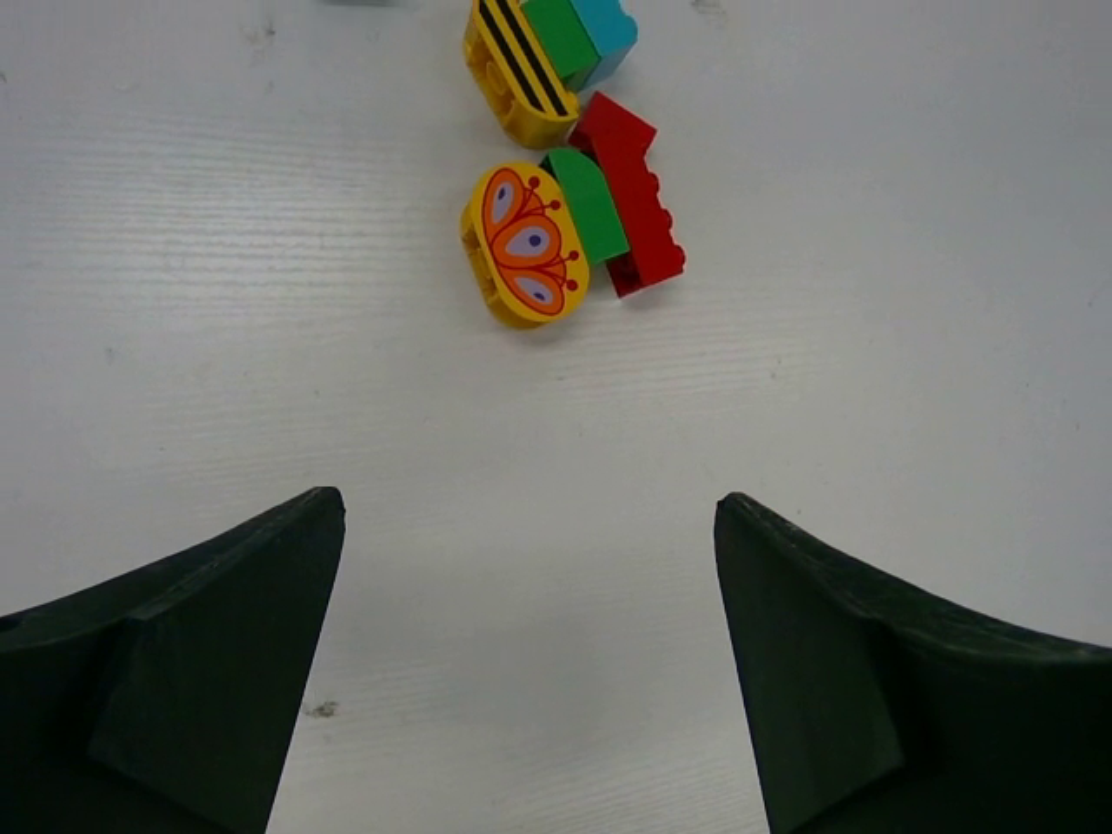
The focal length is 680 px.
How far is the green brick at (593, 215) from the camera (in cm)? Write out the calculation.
Real size ~ 4.7 cm
Opposite edges: (562, 148), (614, 258)
Apparent size = sqrt((614 - 562)**2 + (258 - 148)**2) = 122 px
Depth = focal length * real size / apparent size = 680 * 4.7 / 122 = 26.2 cm
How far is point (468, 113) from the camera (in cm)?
28.7
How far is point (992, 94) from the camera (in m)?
0.35
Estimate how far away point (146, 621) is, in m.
0.08
